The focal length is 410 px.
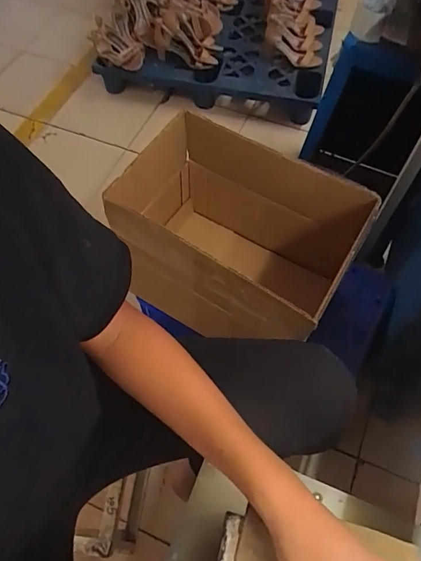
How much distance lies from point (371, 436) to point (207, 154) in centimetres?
90.7

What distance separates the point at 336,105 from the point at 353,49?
24.3 centimetres

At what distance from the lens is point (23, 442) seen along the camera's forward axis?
1.417 feet

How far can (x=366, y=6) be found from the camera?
978 millimetres

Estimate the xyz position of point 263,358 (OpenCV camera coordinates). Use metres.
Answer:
(0.067, 0.098, 0.509)

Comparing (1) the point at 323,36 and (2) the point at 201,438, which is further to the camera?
(1) the point at 323,36

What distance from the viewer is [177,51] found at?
6.708ft

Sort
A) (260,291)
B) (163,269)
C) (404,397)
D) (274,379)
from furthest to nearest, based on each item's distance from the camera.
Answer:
(404,397) > (163,269) > (260,291) > (274,379)

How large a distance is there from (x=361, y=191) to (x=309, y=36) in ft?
6.047

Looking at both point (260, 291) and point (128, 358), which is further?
point (260, 291)

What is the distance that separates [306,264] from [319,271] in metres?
0.038

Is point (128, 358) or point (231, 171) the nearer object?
point (128, 358)

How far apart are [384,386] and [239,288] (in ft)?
2.123

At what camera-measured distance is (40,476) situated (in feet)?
1.395

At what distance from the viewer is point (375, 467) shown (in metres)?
1.160

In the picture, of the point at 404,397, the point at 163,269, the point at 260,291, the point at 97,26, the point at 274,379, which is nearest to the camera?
the point at 274,379

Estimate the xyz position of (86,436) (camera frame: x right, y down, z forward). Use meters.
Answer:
(-0.138, 0.173, 0.446)

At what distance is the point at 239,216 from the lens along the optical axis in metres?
1.100

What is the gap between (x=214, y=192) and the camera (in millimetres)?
1085

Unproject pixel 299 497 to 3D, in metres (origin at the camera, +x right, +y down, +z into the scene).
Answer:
(0.069, 0.168, 0.310)

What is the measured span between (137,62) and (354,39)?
51.76 inches

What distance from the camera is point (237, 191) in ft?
3.369

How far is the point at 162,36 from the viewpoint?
202.3 cm
